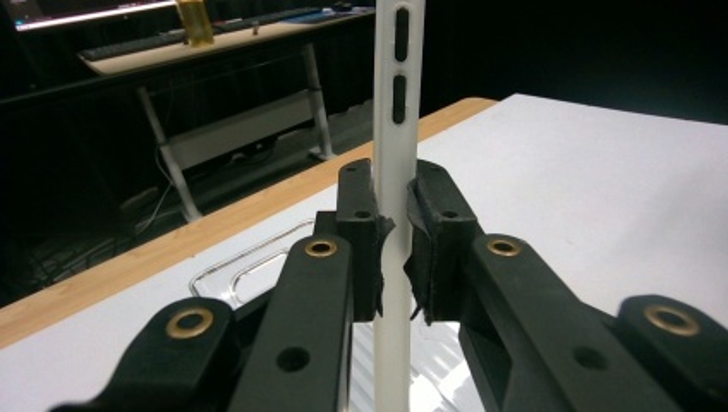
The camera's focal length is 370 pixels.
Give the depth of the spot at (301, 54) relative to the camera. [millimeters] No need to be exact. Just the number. 1847
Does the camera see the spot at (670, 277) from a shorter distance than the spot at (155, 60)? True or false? true
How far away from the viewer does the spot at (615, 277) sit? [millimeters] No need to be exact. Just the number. 290
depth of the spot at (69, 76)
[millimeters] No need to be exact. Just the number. 1149
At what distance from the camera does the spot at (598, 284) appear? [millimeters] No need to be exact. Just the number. 287
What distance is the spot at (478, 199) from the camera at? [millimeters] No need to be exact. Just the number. 400
